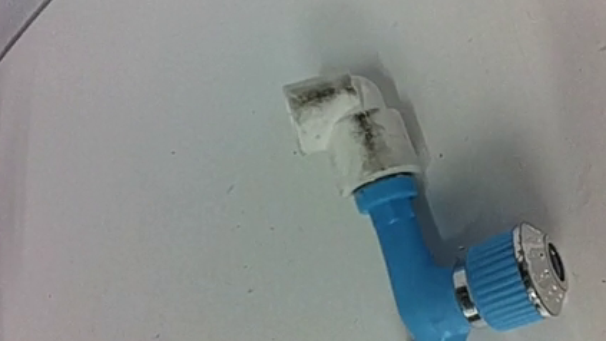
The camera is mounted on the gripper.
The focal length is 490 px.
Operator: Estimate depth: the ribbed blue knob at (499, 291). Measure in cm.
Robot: Along the camera's viewing axis, the ribbed blue knob at (499, 291) is 17.1 cm out.
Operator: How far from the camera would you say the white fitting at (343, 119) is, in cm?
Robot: The white fitting at (343, 119) appears at a camera distance of 23.2 cm.
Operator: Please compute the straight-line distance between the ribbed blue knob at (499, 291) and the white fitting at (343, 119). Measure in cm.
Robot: Taking depth into account, the ribbed blue knob at (499, 291) and the white fitting at (343, 119) are 10.9 cm apart.
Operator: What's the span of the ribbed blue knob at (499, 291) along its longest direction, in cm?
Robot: The overall length of the ribbed blue knob at (499, 291) works out to 3.4 cm.
